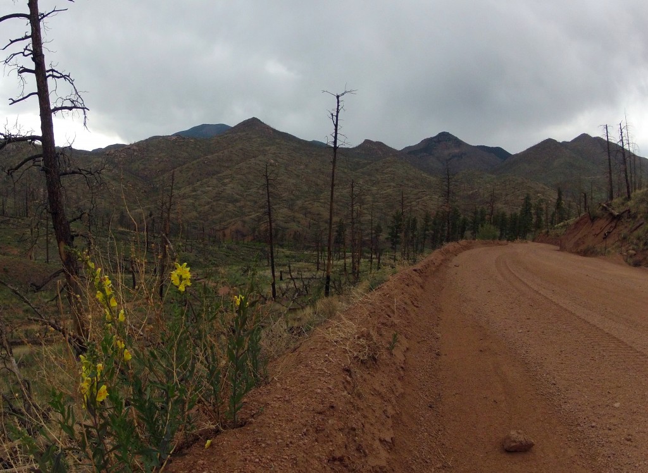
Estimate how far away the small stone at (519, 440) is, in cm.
326.8
